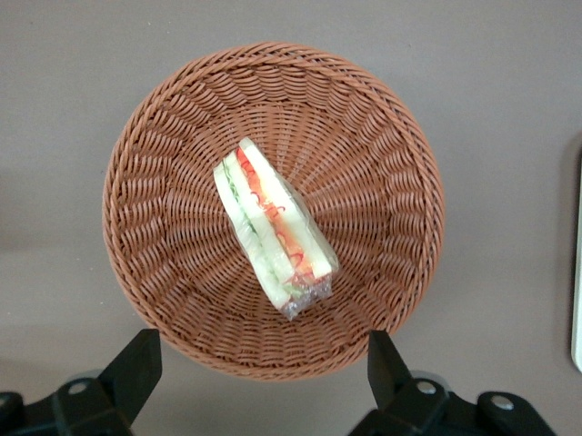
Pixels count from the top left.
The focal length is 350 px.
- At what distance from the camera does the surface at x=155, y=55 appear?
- 33.0 cm
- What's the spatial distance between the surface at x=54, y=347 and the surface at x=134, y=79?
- 30.1 cm
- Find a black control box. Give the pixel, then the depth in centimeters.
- no black control box visible
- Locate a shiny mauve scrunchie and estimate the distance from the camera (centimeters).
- not in the image
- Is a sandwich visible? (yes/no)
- yes
